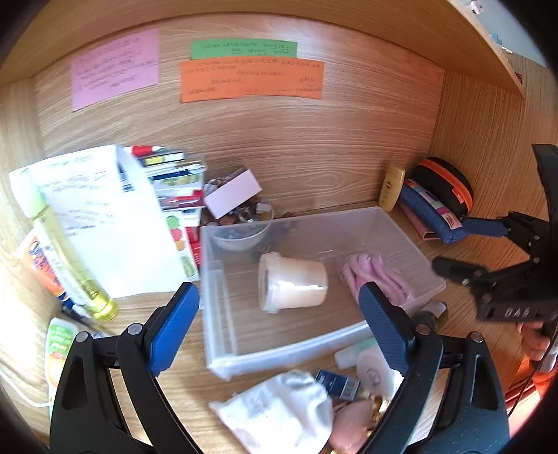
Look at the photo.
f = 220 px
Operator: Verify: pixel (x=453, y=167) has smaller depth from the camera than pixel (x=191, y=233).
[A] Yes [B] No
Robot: [B] No
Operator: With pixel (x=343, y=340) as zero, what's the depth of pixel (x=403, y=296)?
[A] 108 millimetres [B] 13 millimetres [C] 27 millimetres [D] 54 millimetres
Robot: [D] 54 millimetres
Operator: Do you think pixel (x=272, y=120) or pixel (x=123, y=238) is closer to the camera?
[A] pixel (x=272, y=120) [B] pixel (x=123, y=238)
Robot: [B] pixel (x=123, y=238)
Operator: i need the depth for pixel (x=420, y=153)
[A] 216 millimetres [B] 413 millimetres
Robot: [B] 413 millimetres
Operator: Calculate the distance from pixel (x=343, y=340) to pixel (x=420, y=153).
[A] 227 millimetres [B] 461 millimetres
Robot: [B] 461 millimetres
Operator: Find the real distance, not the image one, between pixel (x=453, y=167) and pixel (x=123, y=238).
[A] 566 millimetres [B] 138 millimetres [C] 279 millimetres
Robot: [A] 566 millimetres
